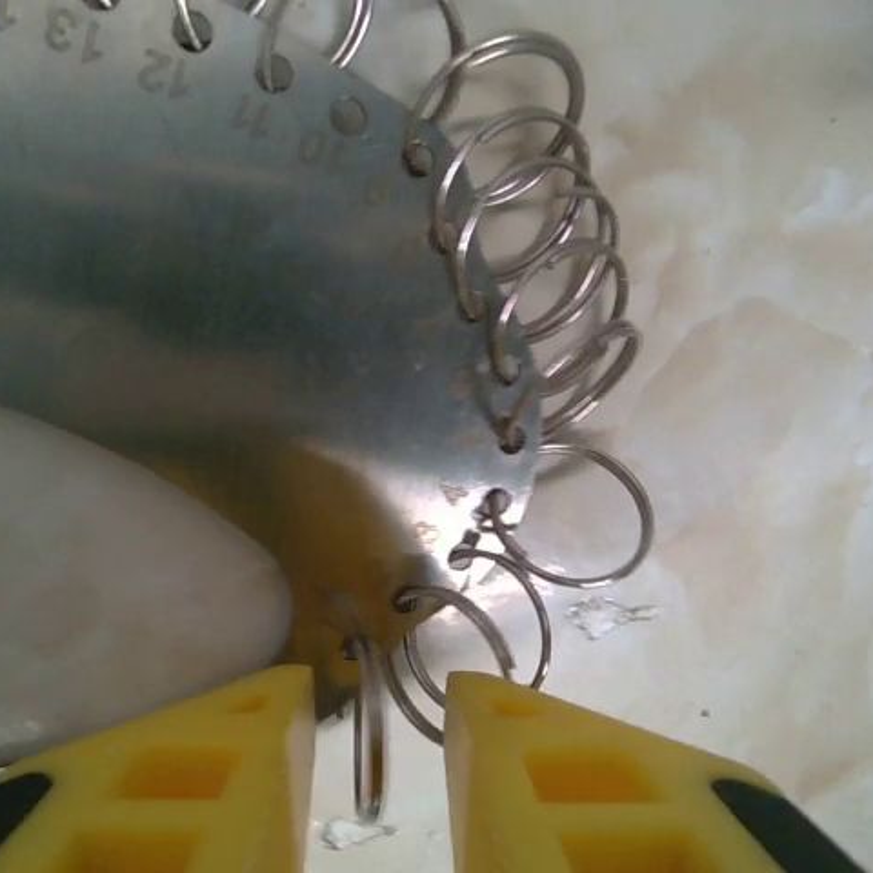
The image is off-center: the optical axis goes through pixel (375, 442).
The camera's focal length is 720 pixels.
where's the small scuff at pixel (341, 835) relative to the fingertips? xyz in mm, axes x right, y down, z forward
(-6, 26, 16)
